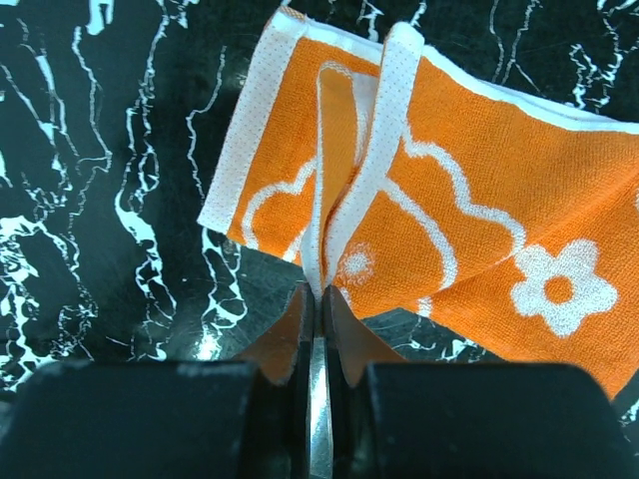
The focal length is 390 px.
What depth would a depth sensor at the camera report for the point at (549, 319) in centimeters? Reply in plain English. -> 20 centimetres, roughly.
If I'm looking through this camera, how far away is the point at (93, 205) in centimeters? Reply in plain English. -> Estimated at 23 centimetres.
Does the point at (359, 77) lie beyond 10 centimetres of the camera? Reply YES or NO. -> YES
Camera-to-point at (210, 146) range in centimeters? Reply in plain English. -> The depth is 21 centimetres.
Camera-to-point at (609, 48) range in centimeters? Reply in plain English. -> It's roughly 18 centimetres from the lens.
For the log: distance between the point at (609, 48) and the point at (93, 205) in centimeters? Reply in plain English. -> About 29 centimetres.
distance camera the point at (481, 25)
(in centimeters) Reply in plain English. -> Maybe 18 centimetres.
